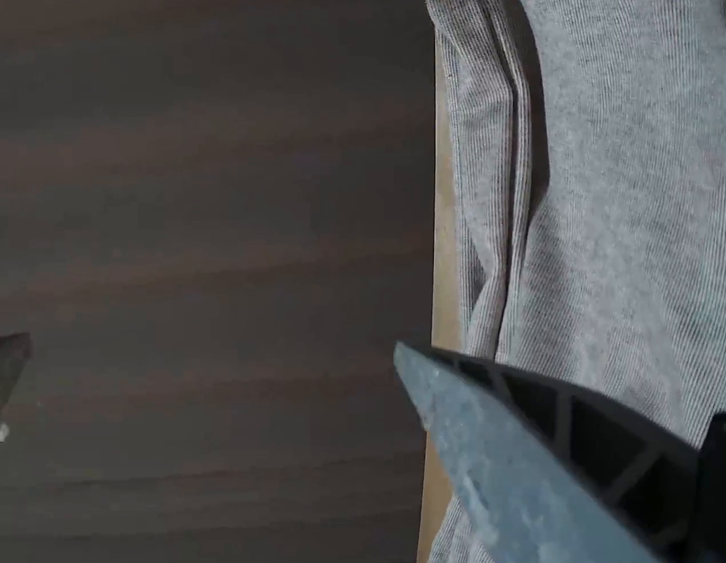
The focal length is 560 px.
Looking at this photo, would you say the cloth at (x=678, y=180) is nearer to the camera than the spot at (x=721, y=10)?
No
Which one is more distant from the lens: the spot at (x=670, y=210) or the spot at (x=113, y=494)?
The spot at (x=113, y=494)
How far does the spot at (x=192, y=397) lie from the point of view of this shot, in cm?
Approx. 104.9 cm
From this vantage point, how far off is the spot at (x=685, y=430), in cm?
Approx. 18.8 cm
How far is the cloth at (x=678, y=180) from the spot at (x=113, y=494), in cm?
Approx. 124.4 cm
